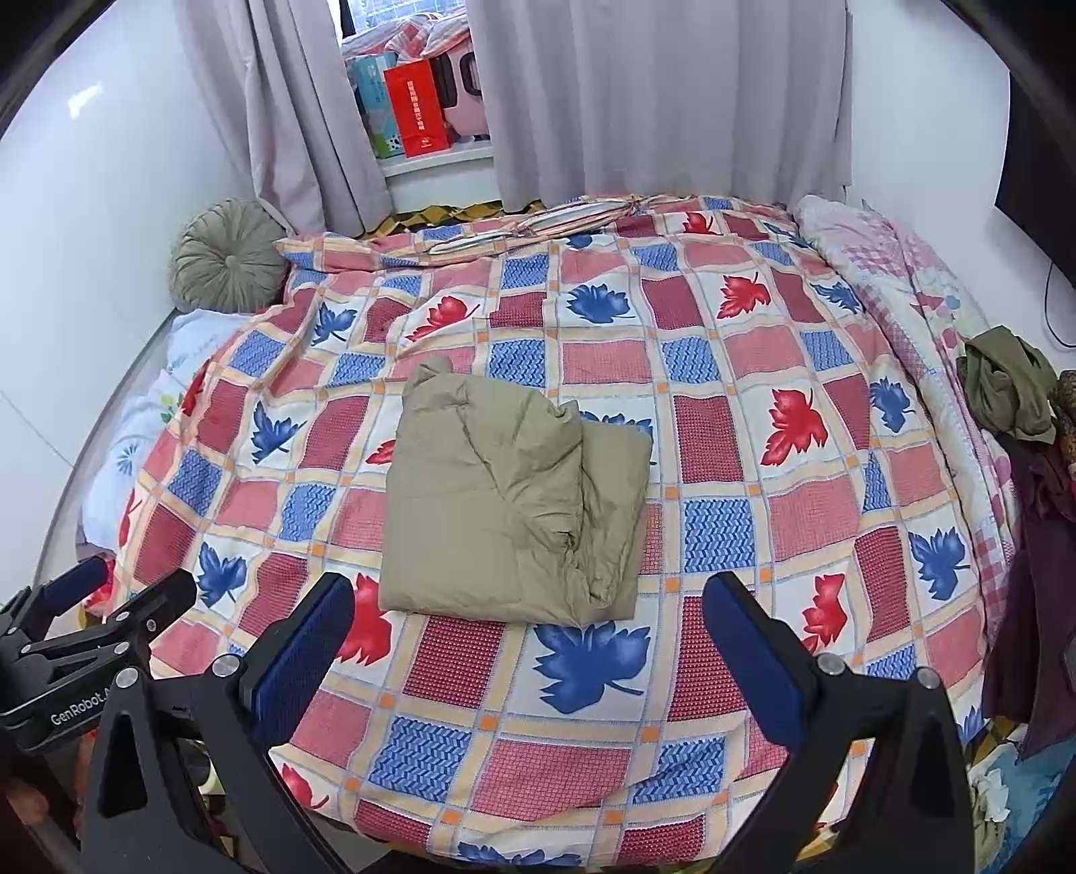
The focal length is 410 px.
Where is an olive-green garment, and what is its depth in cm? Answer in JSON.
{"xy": [513, 517], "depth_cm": 42.7}
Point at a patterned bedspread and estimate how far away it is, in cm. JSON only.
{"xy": [693, 323], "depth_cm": 68.1}
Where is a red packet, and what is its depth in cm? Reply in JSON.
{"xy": [416, 134], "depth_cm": 96.8}
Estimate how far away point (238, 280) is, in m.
0.835
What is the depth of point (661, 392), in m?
0.617
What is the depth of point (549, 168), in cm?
87.3
